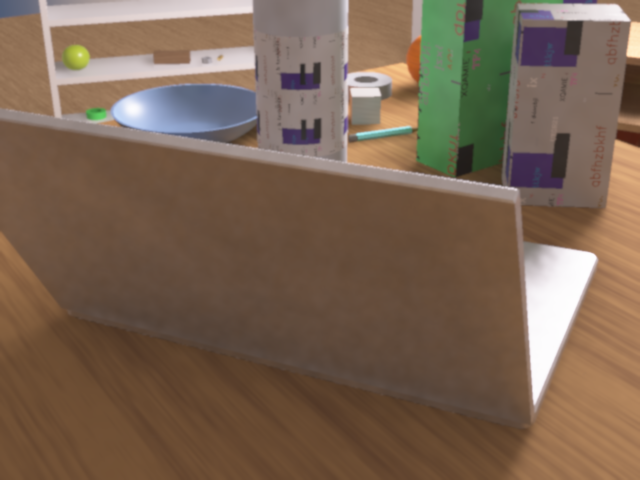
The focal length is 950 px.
(1) Depth estimate for the laptop near (x=295, y=262), please. (in mm) Answer in JSON.
Solution: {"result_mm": 520}
(2) The pencil near (x=381, y=134) vs the point at (x=571, y=77): is the first one farther from the camera? Answer in JSON.
Solution: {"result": true}
(3) Tell me how far into the scene the box near (x=564, y=102) sits, measured from the camera. (in mm) Answer in JSON.
Solution: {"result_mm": 842}
(4) Give me the depth of the point at (x=25, y=276). (in mm) Answer in JSON.
Solution: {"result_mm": 770}
